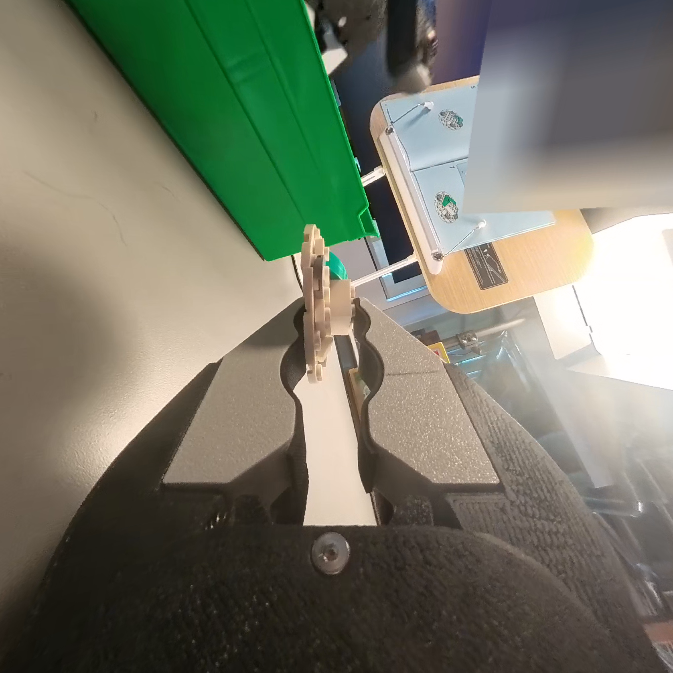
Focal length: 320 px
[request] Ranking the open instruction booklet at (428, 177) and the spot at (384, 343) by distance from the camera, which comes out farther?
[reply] the open instruction booklet at (428, 177)
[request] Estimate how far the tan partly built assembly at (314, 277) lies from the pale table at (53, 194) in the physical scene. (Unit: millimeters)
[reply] 94 mm
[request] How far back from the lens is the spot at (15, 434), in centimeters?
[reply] 8.0 cm
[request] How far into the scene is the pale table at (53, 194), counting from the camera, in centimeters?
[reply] 10.9 cm
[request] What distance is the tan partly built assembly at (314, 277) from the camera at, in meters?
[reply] 0.112 m
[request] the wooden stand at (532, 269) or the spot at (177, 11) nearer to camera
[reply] the spot at (177, 11)
